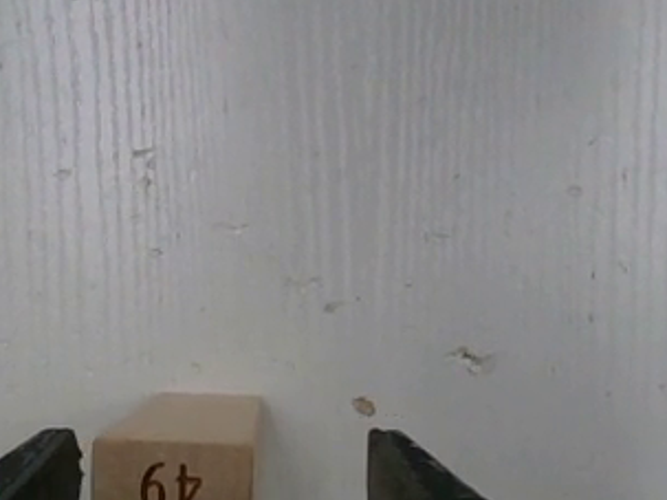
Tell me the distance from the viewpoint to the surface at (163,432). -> About 13.5 cm from the camera.
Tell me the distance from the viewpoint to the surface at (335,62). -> About 20.7 cm from the camera.
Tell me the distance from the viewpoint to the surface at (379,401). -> About 20.2 cm from the camera.
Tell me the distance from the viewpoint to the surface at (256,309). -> About 20.2 cm from the camera.
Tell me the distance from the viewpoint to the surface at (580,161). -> About 20.9 cm from the camera.
